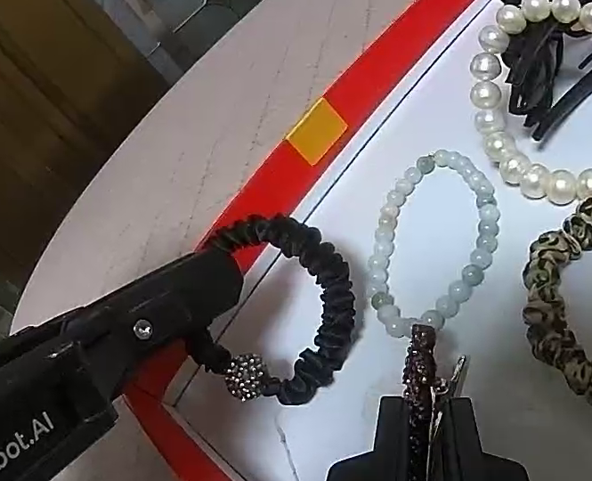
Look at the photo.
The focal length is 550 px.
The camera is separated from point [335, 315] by 161mm.
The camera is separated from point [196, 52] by 919mm.
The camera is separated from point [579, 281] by 124mm.
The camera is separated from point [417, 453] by 113mm.
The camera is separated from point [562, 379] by 113mm.
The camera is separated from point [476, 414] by 122mm.
